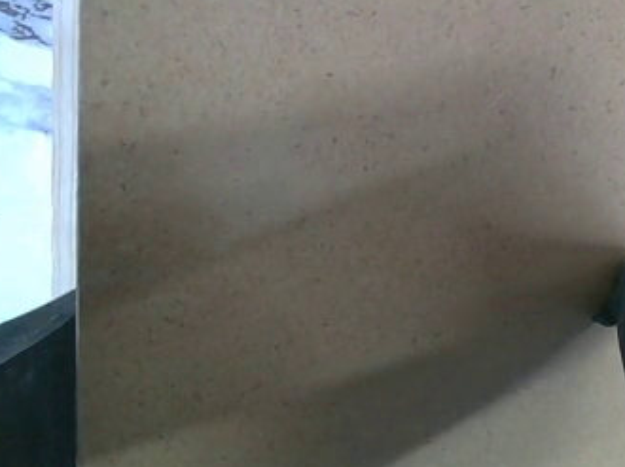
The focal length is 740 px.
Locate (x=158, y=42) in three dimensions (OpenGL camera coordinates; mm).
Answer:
(-21, 26, -105)

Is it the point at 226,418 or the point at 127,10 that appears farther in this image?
the point at 226,418

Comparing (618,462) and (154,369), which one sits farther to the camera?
(618,462)

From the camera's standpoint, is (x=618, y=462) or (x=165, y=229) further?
(x=618, y=462)

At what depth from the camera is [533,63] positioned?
0.119 m

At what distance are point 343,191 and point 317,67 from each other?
0.067 feet

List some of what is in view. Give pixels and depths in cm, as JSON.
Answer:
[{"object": "board", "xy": [483, 6], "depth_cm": 11.3}]

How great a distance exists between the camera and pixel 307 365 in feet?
0.425

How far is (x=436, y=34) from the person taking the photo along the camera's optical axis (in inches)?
4.44

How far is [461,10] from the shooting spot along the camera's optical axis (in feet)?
0.369

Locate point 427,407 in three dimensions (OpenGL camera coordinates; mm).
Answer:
(22, -33, -139)

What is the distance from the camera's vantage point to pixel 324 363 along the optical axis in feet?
0.427

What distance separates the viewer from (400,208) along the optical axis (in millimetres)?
123

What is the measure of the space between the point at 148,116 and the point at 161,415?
4.9cm

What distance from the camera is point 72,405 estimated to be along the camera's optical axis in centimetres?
11.3

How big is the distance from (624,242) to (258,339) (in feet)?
0.234

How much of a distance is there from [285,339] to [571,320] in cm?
5.6

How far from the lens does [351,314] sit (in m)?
0.128
